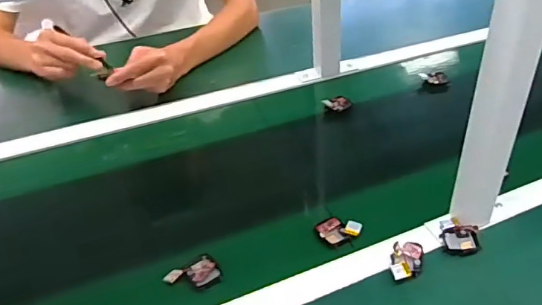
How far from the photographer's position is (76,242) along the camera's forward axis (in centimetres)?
135.4

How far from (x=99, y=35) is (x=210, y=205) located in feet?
1.543

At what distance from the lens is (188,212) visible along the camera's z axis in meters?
1.296

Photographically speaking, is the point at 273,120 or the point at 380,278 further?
the point at 273,120

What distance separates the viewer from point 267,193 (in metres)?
1.366

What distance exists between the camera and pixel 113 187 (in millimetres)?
1319

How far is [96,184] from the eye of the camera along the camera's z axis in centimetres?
137.3

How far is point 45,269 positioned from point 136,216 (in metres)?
0.248

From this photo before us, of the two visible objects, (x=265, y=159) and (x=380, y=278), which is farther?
(x=265, y=159)

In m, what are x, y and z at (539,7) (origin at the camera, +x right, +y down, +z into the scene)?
(0.243, -0.132, 0.422)

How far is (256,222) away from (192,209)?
0.585ft

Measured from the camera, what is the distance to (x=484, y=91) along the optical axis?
1.639ft

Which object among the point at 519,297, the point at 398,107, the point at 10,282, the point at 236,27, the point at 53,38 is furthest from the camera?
the point at 10,282

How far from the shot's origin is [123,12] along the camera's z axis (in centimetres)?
111.7

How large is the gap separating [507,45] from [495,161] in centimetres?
14.7

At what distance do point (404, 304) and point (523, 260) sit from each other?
16.1cm

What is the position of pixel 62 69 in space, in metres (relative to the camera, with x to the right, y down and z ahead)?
(-0.329, -0.132, 0.864)

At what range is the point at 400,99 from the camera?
0.915 meters

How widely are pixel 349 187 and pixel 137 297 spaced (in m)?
0.546

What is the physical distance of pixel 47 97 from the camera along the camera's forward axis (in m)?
0.940

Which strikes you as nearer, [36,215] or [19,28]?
[19,28]

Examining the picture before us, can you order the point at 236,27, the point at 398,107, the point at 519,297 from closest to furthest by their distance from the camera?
the point at 519,297 < the point at 398,107 < the point at 236,27

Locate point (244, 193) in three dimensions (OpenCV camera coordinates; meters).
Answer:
(-0.064, 0.112, 1.346)
